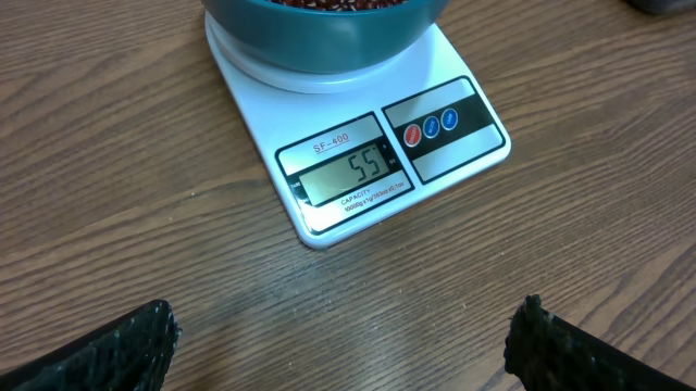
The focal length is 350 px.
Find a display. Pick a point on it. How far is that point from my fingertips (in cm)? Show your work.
Where the fingertips would meet: at (346, 321), depth ≈ 9.5 cm
Display: at (332, 179), depth ≈ 20.6 cm
Ahead = object depth − fingertip depth = 20.6 − 9.5 = 11.1 cm
Right of the fingertips ≈ -0.9 cm
Down from the fingertips ≈ -4.3 cm
Total distance = √(ahead² + right² + down²) = √(11.1² + (-0.9)² + (-4.3)²) = 11.9 cm
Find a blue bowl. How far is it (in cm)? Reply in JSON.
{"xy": [310, 41], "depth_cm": 16.2}
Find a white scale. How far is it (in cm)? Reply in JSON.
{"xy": [373, 135], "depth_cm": 21.7}
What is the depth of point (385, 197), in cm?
20.8
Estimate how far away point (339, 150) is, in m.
0.211
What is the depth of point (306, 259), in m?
0.207
